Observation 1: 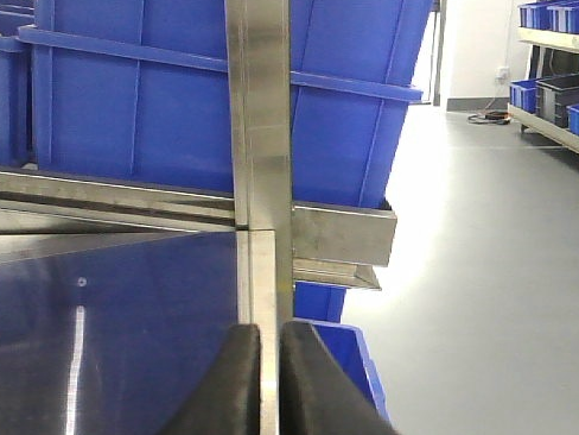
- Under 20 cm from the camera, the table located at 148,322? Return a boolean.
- false
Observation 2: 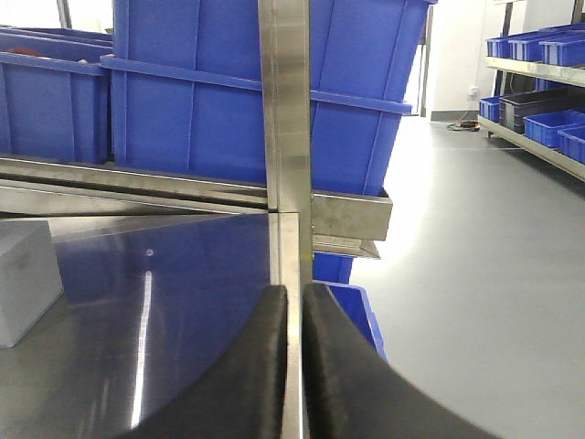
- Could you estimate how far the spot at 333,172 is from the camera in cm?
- 74 cm
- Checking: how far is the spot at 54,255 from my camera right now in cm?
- 45 cm
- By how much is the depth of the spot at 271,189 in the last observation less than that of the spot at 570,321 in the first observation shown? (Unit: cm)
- 132 cm
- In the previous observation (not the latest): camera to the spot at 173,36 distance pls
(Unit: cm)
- 68 cm
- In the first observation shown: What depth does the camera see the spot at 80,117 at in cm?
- 71 cm
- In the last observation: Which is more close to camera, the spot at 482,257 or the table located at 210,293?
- the table located at 210,293
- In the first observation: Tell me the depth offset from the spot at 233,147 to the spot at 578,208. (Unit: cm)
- 233 cm
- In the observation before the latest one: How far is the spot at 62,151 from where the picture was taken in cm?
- 72 cm
